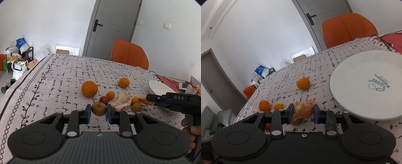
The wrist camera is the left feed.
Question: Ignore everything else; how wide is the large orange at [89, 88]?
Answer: Roughly 1.6 in.

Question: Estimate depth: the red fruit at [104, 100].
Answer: About 8.4 in.

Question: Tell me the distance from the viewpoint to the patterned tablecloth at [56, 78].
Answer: It's about 10.5 in away.

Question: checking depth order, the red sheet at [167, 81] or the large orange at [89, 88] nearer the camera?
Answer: It's the large orange.

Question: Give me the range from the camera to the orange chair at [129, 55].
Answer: 34.5 in.

